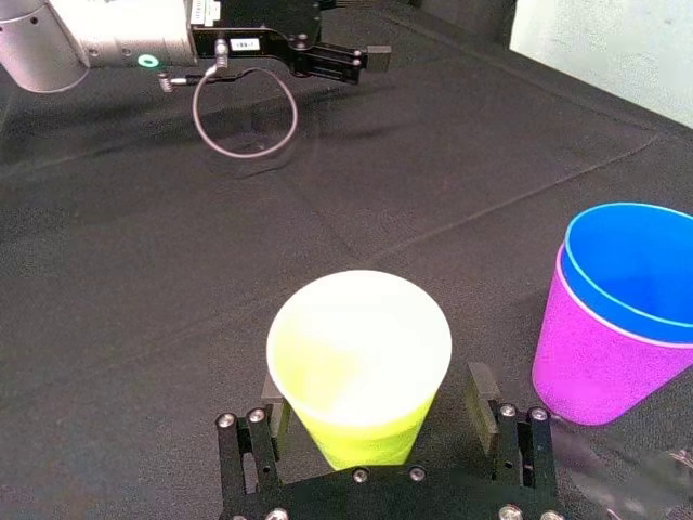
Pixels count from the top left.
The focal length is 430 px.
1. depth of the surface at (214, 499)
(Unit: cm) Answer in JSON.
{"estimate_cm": 18.9}
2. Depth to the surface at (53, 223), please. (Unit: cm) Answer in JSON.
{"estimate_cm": 33.7}
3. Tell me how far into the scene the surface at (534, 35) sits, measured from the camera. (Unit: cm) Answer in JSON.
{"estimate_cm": 82.5}
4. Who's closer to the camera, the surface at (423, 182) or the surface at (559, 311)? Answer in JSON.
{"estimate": "surface at (559, 311)"}
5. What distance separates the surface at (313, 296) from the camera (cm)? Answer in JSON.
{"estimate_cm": 16.4}
